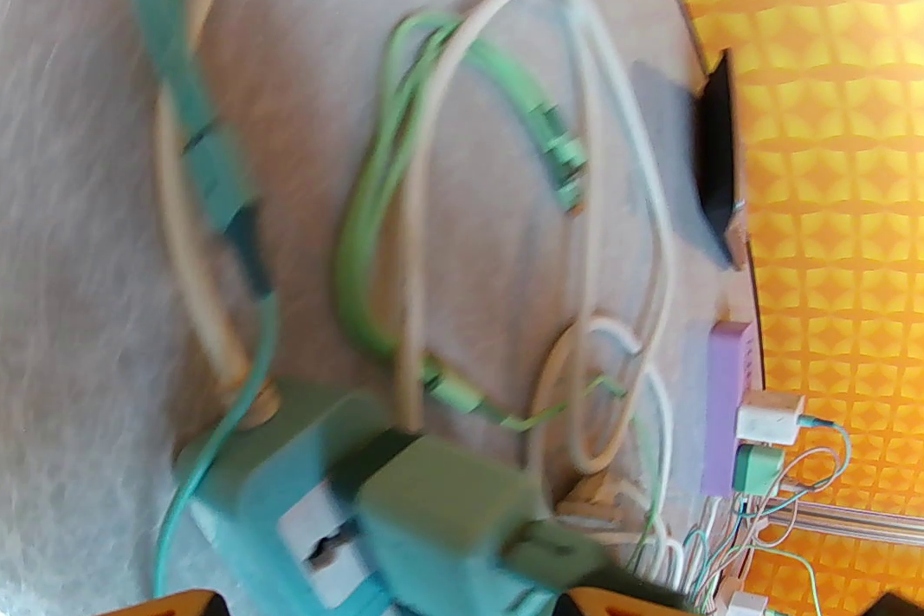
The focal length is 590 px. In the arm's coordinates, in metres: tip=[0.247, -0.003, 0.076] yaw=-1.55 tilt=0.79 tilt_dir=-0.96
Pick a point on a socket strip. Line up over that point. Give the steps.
Socket strip: pixel (254, 463)
Spot straight below the gripper: (231, 522)
Offset right in the picture: about 0.006 m
Offset up in the picture: about 0.013 m
Picture right, in the arm's axes = (cos(yaw), sin(yaw)) = (cos(-1.55), sin(-1.55)) = (0.021, -1.000)
Picture up, in the arm's axes = (-sin(yaw), cos(yaw)) = (1.000, 0.021)
Move = offset right * picture right + offset up * picture up = 0.006 * (0.021, -1.000) + 0.013 * (1.000, 0.021) = (0.013, -0.006) m
New position = tip + move = (0.247, -0.003) + (0.013, -0.006) = (0.260, -0.009) m
Length of the move = sqrt(0.013^2 + (-0.006)^2) = 0.014 m
Lined up to begin with (within 0.02 m)? 0.014 < 0.02, so yes
